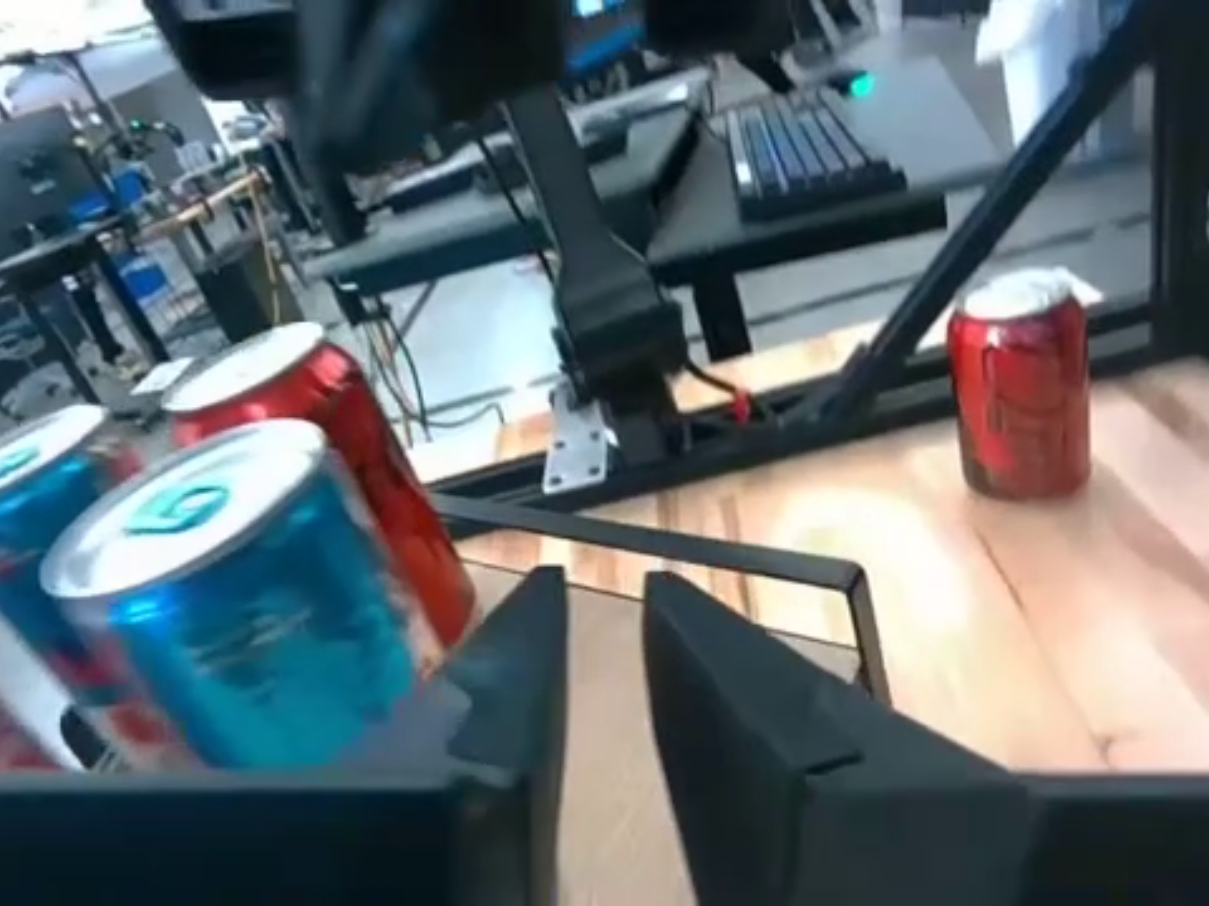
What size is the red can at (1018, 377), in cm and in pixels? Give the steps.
Real span ≈ 12.6 cm
Edges: (1014, 273), (1023, 499)
Apparent span = √((1023 − 1014)² + (499 − 273)²) = 226 px
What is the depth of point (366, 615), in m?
0.152
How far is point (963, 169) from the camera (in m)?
0.752
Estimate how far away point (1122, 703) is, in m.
0.345
